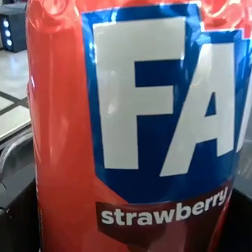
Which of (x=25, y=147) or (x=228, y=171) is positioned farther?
(x=25, y=147)

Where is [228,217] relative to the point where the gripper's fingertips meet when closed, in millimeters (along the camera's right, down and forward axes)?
(36, 11, -29)

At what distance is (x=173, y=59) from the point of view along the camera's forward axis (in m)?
0.051

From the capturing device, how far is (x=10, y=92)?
1986mm

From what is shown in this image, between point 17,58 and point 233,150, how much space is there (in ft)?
10.103

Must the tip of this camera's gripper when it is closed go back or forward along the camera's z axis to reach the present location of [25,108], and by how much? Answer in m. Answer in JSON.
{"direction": "forward", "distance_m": 1.696}

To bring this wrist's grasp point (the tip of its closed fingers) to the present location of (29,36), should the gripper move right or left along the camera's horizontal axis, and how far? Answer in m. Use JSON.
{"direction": "left", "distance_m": 0.024}

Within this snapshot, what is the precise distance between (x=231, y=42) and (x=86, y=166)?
4.6 centimetres

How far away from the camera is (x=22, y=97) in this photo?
1952mm

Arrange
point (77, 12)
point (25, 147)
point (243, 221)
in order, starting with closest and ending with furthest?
point (77, 12), point (243, 221), point (25, 147)

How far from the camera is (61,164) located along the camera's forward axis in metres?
0.059

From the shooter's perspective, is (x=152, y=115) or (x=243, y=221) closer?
(x=152, y=115)

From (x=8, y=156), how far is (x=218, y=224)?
23.5 cm

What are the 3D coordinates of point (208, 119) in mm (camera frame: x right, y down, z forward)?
(20, -2, 58)

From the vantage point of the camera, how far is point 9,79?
2.208 m

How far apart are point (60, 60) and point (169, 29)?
2.5 cm

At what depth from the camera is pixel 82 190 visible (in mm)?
59

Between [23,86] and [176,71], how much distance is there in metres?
2.327

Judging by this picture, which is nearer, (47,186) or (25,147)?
(47,186)

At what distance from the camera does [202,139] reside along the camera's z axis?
0.059m

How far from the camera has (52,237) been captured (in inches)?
2.72

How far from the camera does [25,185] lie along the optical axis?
7.0 centimetres

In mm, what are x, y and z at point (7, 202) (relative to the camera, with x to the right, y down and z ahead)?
(-33, 21, 59)

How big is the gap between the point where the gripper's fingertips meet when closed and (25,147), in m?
0.197

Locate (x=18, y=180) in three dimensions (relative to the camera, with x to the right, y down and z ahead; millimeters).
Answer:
(-36, 18, 72)

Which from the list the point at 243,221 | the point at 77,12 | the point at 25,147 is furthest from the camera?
the point at 25,147
